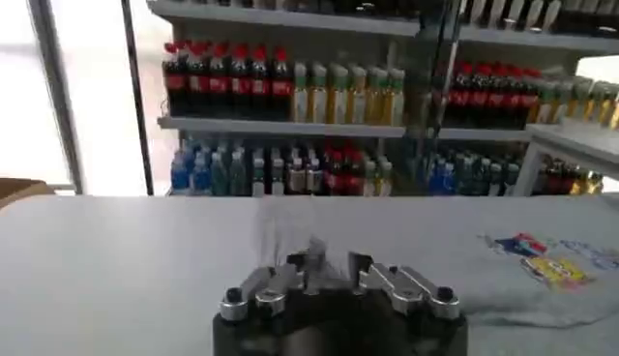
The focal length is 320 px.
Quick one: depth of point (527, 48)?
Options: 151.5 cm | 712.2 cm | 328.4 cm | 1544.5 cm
151.5 cm
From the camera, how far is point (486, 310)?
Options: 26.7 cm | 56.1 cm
26.7 cm
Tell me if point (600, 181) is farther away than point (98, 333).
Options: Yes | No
Yes
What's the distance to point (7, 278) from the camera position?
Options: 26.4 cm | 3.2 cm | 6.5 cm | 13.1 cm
26.4 cm
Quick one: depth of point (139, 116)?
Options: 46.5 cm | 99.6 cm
99.6 cm
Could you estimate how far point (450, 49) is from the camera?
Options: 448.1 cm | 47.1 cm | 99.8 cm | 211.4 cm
99.8 cm
